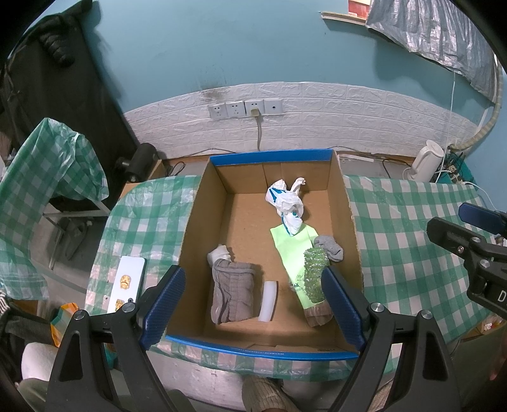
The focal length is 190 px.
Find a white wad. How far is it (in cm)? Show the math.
Position in the image: (220, 254)
Opposite edges: (207, 258), (229, 252)
Size in pixels = √((229 − 207)² + (258 − 252)²) = 23 px
Actual size ≈ 4.0 cm
Depth = focal length × actual size / size in pixels = 190 × 4.0 / 23 = 33.0 cm
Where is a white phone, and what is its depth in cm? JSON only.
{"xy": [127, 282], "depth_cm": 33.7}
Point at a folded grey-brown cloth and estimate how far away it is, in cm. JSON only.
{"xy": [233, 292], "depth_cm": 25.8}
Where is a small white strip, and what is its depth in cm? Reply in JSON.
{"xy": [268, 299], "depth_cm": 28.4}
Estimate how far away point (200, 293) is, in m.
0.282
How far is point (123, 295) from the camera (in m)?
0.317
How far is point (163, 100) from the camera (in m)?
0.748
